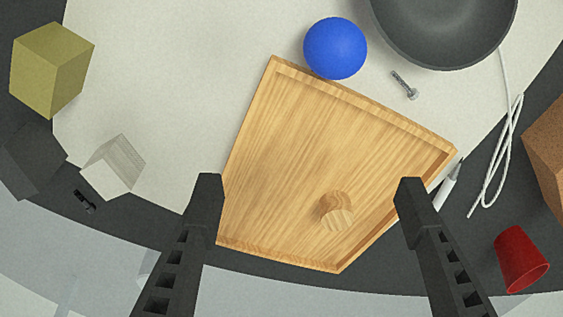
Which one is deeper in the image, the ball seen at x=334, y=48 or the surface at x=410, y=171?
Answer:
The surface at x=410, y=171
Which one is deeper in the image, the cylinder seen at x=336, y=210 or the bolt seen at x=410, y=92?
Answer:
The cylinder
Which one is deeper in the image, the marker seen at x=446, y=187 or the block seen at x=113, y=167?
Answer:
The marker
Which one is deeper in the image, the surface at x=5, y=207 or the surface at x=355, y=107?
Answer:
The surface at x=5, y=207
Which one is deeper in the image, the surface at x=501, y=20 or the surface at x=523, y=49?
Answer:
The surface at x=523, y=49
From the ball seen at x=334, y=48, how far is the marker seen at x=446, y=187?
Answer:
18.9 cm
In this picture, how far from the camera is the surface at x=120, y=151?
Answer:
21.9 cm
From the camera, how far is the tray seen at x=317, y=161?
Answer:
24.0 cm
